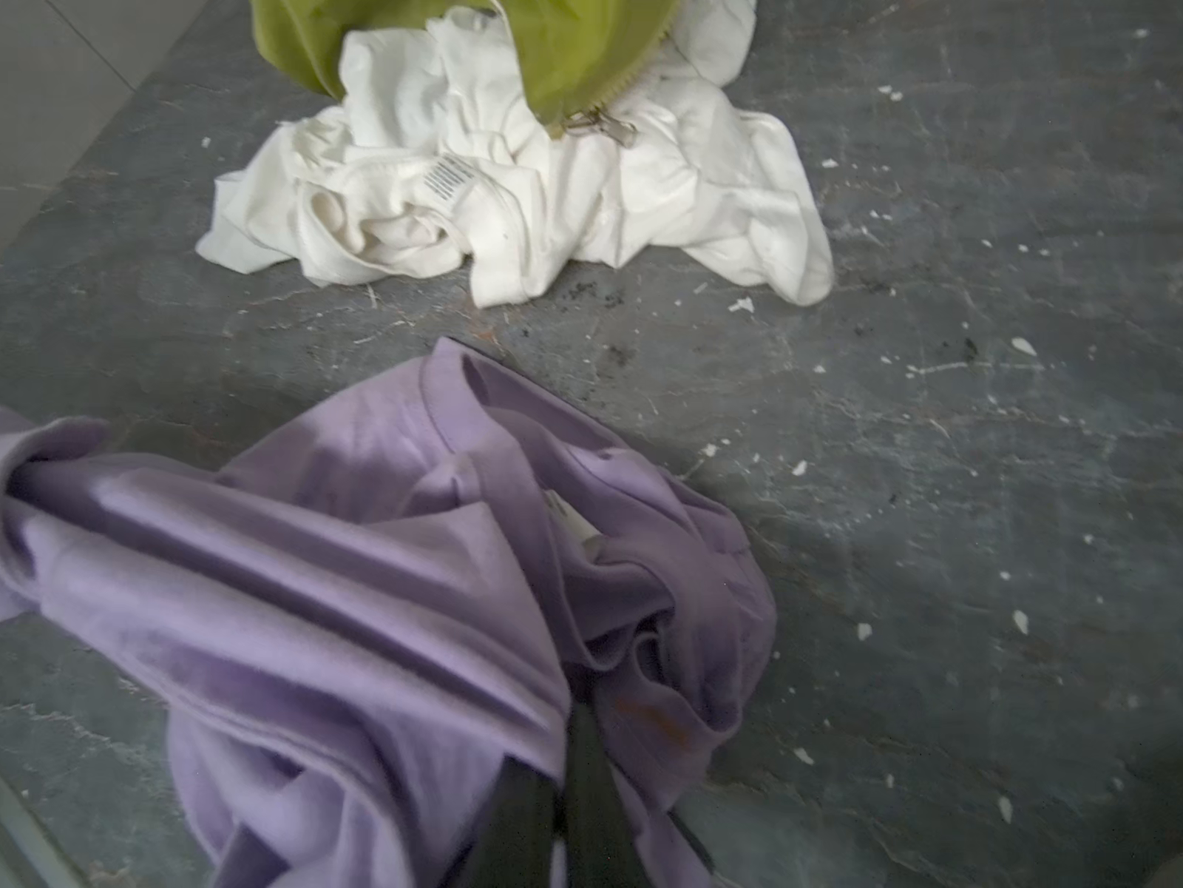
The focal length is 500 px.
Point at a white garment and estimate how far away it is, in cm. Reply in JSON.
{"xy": [425, 174], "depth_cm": 27.1}
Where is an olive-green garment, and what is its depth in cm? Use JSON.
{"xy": [582, 41], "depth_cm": 22.5}
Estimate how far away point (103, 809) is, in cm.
23.4
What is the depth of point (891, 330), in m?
0.222
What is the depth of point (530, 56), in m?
0.225
